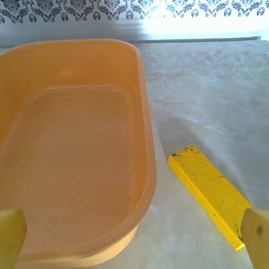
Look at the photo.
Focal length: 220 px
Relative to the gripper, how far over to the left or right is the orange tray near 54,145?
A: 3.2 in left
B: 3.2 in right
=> A: 3.2 in left
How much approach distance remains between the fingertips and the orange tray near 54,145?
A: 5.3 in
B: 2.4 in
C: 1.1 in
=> A: 5.3 in
